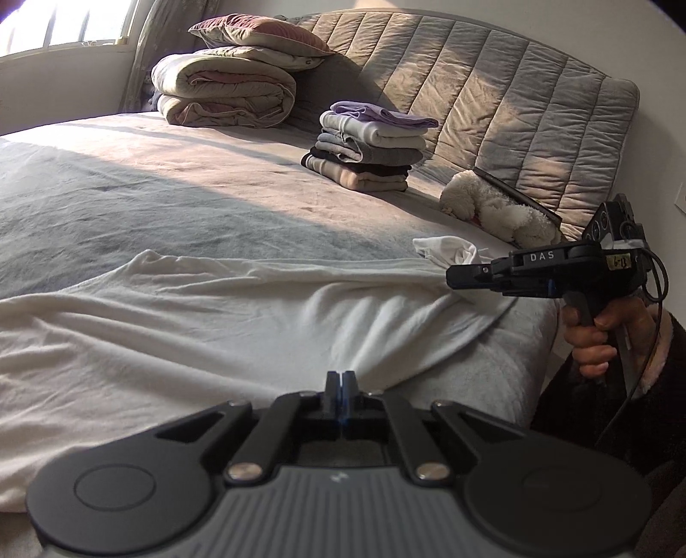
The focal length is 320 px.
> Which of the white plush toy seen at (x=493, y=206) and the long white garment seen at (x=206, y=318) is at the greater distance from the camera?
the white plush toy
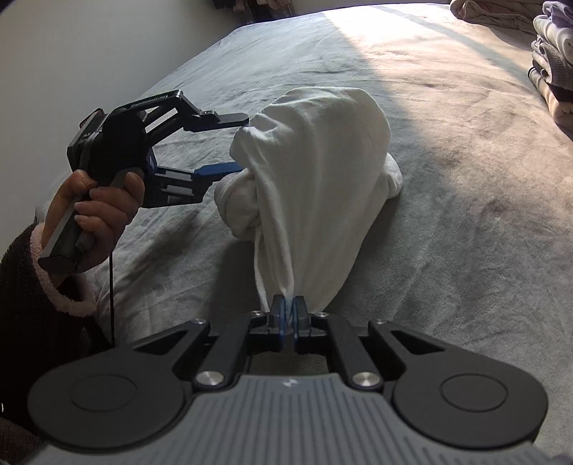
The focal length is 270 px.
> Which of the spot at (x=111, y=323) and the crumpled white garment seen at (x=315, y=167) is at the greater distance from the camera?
the spot at (x=111, y=323)
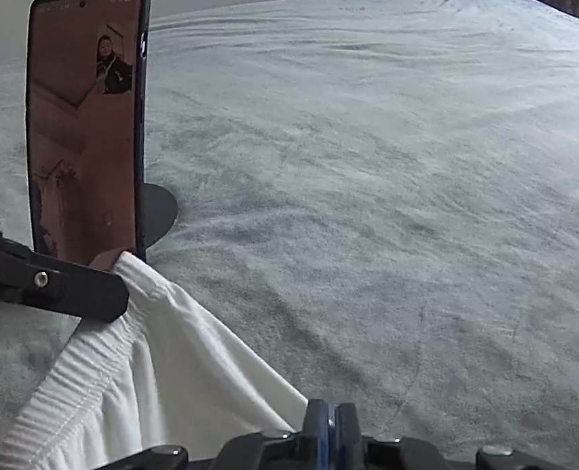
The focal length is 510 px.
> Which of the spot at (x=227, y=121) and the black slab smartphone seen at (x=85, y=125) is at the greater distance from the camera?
the spot at (x=227, y=121)
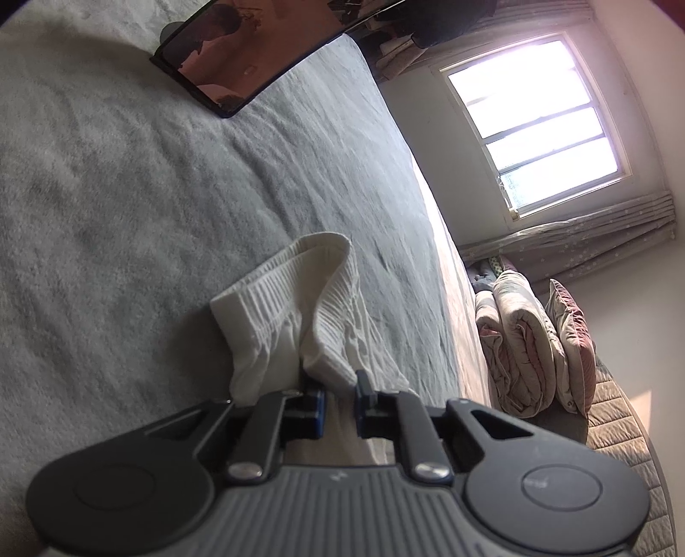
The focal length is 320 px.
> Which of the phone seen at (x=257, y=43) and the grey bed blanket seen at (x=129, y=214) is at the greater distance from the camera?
the phone
